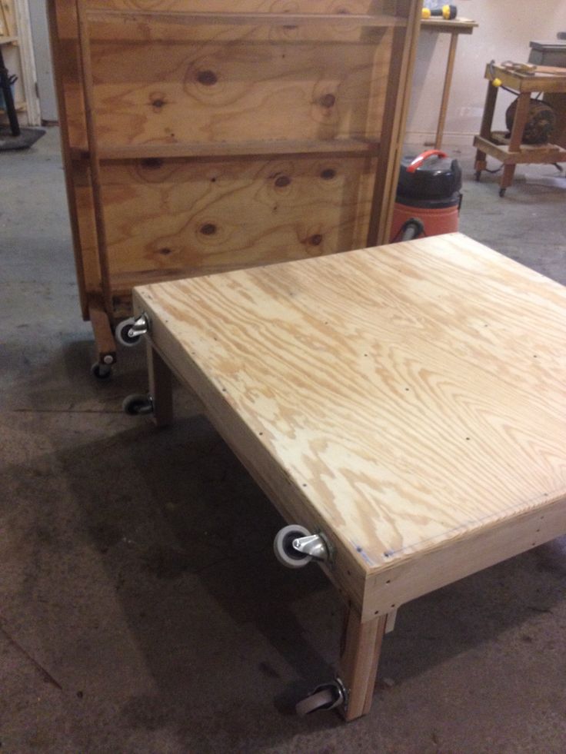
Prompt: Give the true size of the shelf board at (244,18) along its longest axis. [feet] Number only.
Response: 4.2

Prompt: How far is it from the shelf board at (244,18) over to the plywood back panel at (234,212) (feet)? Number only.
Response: 3.0

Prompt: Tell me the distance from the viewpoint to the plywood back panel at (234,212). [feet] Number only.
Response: 16.2

